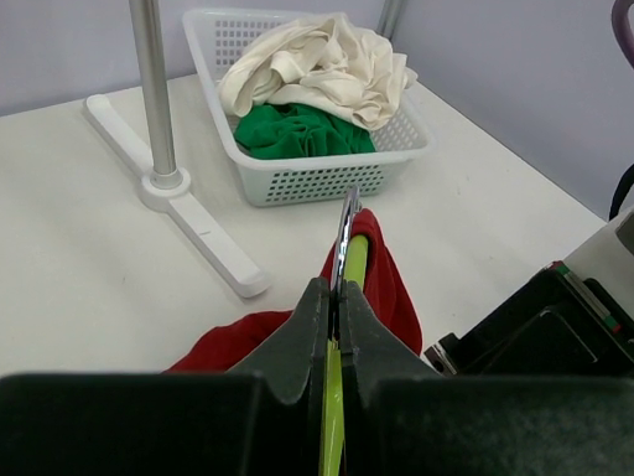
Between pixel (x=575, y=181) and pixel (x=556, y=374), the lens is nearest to pixel (x=556, y=374).
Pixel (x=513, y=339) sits 16.4 centimeters from the camera.
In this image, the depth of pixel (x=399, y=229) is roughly 62.5 centimeters.
